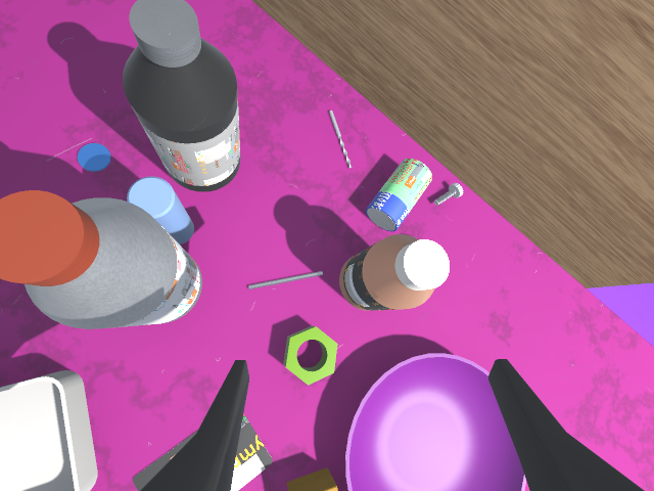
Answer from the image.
Seen from the camera, the bowl seen at (431, 432) lies at a depth of 0.305 metres.
Seen from the camera, the bottle seen at (393, 273) lies at a depth of 0.227 metres.
Seen from the camera, the cylinder seen at (162, 207) lies at a depth of 0.216 metres.
Seen from the camera, the nut seen at (324, 362) lies at a depth of 0.285 metres.
Seen from the camera, the point at (481, 100) lies at a depth of 0.615 metres.
